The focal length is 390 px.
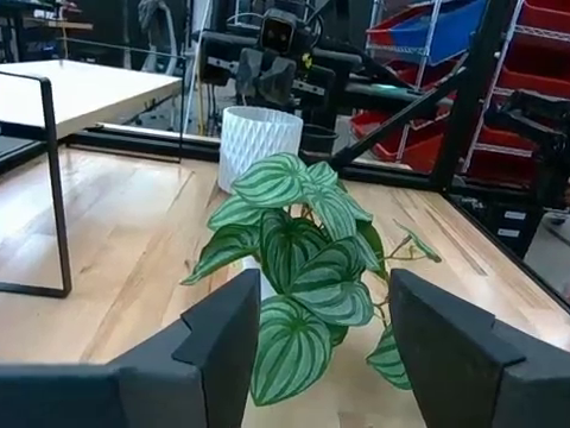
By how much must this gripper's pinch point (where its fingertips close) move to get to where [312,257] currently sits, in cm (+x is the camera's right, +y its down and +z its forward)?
(0.9, 1.1, 16.8)

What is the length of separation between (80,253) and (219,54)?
321 millimetres

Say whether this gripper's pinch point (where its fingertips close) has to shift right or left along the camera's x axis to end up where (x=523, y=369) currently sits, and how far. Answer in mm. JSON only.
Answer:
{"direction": "right", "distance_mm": 24}

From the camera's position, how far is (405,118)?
0.847 m

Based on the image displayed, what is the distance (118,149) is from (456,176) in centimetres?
76.7

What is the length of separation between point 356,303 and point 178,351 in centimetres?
21.8

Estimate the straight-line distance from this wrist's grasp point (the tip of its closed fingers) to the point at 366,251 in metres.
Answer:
0.192

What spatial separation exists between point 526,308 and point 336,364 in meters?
0.277

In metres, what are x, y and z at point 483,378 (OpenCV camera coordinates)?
(0.033, 0.027, 0.062)

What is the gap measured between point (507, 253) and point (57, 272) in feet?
2.018

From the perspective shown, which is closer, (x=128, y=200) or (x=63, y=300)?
(x=63, y=300)

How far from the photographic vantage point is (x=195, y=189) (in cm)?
63.2

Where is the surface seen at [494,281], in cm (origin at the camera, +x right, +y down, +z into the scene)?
(28.0, 9.0, 50.7)

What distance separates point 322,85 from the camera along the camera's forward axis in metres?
0.548

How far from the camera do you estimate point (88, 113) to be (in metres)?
0.346

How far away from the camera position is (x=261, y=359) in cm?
22.6

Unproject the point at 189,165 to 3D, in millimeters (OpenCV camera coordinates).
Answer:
(-182, -91, 735)

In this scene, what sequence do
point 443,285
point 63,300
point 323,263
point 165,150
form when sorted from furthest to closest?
point 165,150, point 443,285, point 63,300, point 323,263

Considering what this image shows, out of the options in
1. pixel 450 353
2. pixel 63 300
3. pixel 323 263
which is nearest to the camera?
pixel 450 353

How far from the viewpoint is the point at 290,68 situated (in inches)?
20.17

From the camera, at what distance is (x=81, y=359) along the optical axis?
280 millimetres

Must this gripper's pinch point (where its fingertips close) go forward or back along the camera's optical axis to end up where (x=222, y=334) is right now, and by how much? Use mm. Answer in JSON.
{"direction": "back", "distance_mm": 41}

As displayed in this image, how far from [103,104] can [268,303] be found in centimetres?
28.7

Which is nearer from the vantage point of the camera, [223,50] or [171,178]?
[223,50]

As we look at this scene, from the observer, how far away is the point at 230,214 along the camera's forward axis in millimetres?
287

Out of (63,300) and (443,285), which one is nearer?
(63,300)

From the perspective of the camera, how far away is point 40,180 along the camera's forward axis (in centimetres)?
56.8
